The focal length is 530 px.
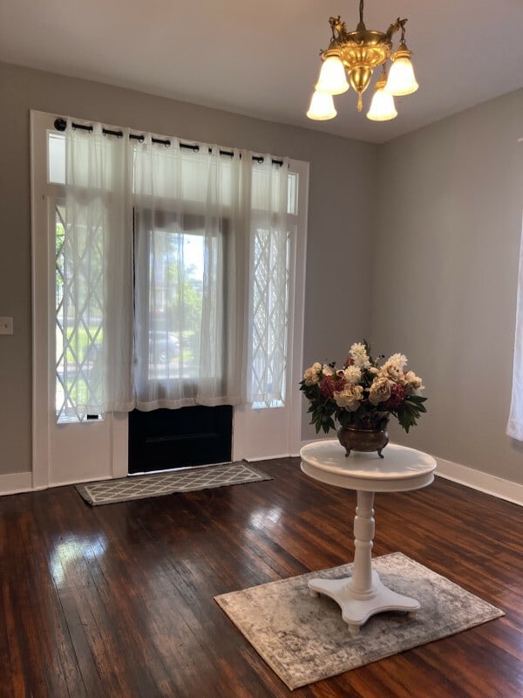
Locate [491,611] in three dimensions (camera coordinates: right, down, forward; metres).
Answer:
(0.98, 1.12, 2.28)

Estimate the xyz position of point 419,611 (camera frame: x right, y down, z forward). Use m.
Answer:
(0.67, 1.11, 2.27)

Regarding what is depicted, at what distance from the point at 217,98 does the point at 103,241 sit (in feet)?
4.37

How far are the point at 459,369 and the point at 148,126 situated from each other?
2.91 metres

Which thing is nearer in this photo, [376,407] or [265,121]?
[376,407]

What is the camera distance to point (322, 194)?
4586 mm

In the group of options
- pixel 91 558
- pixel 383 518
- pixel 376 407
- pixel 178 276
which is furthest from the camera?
pixel 178 276

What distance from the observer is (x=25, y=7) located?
8.89 ft

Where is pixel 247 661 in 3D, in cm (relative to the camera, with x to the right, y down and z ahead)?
(-5, 112, 192)

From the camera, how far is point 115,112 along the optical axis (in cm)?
372

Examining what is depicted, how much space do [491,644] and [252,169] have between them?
3.42 m

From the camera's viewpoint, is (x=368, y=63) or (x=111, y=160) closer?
(x=368, y=63)

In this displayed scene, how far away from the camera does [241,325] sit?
4.14m

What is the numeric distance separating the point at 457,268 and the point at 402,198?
2.96ft

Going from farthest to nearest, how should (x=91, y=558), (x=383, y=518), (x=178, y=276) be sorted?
(x=178, y=276) > (x=383, y=518) > (x=91, y=558)

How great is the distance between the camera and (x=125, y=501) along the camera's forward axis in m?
3.44

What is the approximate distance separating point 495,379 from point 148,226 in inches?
106

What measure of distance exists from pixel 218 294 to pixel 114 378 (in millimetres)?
986

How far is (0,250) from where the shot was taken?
3432 mm

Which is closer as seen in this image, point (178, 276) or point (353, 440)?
point (353, 440)

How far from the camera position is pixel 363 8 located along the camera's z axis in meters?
2.63

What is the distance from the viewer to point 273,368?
14.3ft

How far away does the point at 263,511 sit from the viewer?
335 centimetres
